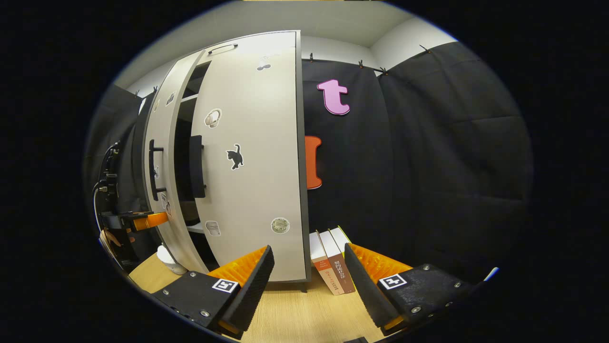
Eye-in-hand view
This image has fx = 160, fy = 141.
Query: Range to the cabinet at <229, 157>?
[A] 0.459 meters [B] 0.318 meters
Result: B
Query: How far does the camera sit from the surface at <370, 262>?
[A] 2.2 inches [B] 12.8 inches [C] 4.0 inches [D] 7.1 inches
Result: C
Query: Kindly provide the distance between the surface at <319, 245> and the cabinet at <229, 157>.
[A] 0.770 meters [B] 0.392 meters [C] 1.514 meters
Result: B
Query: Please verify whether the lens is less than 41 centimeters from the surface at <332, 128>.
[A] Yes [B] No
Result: B
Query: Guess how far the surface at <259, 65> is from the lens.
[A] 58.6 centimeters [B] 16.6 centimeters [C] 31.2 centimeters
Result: C
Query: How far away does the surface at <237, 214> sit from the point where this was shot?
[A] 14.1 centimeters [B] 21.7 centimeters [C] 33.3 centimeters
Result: C
